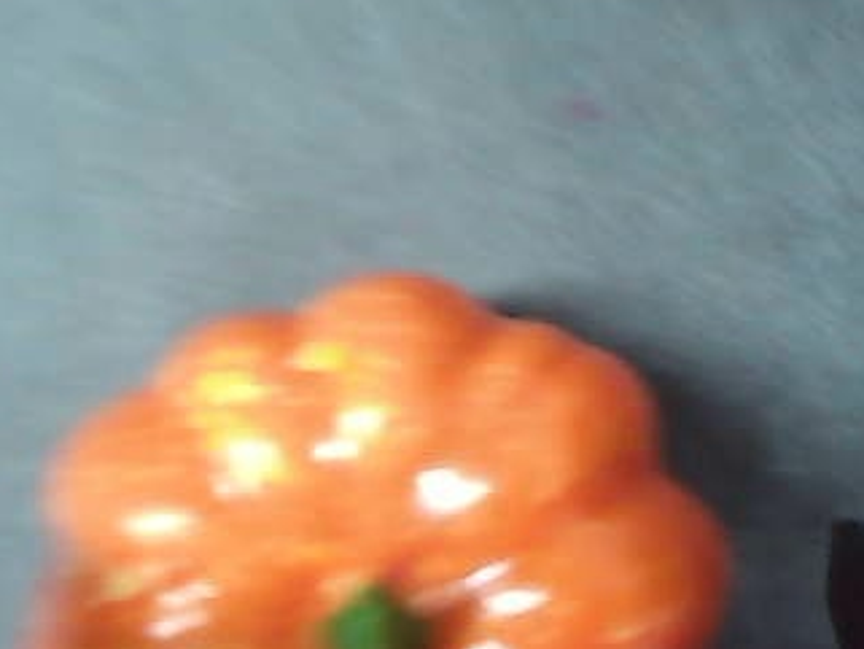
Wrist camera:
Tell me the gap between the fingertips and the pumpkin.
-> 0.3in.
